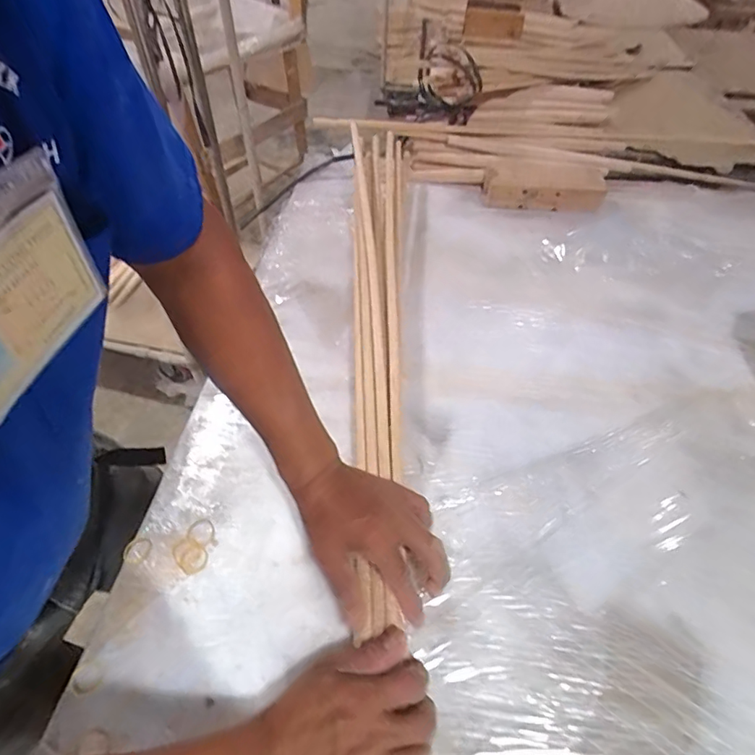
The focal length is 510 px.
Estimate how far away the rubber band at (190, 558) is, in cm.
53.3
